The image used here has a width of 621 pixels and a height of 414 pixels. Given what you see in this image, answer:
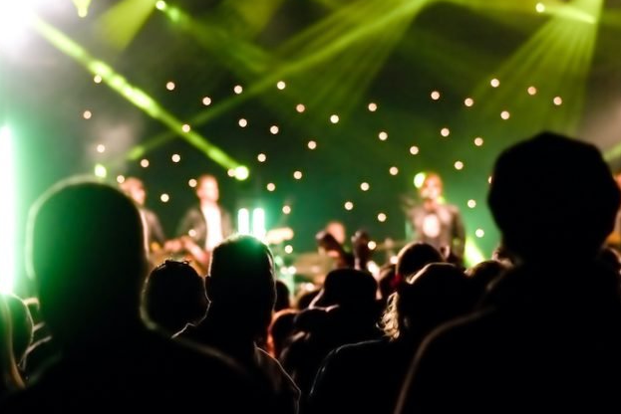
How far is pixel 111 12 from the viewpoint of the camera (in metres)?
14.9

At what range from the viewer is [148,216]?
536 inches

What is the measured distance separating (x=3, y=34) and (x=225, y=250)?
11.9m

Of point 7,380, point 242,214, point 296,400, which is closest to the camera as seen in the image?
point 7,380

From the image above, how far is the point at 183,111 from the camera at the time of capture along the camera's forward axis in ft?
50.9

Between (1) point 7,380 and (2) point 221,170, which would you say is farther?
(2) point 221,170

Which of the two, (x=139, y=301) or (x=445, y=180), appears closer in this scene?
(x=139, y=301)

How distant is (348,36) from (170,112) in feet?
10.2

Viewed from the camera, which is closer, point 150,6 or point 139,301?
point 139,301

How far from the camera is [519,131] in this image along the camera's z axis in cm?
1582

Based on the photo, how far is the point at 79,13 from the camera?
14.7m

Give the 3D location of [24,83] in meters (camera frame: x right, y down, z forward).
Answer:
(-4.57, -1.98, 15.27)

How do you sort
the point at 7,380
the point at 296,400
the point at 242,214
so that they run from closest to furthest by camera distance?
the point at 7,380 < the point at 296,400 < the point at 242,214

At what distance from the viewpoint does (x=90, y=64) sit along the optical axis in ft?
49.6

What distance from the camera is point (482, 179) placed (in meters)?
16.1

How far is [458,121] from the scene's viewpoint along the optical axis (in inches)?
625

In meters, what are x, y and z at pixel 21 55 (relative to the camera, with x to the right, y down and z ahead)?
(-4.57, -2.40, 15.12)

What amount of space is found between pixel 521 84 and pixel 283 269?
5.04m

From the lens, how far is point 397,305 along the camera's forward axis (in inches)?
137

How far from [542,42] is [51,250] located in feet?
47.2

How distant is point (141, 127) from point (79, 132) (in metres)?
0.99

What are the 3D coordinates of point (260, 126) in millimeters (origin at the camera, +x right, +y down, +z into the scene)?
(-816, -1314, 15693)

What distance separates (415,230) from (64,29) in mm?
6414
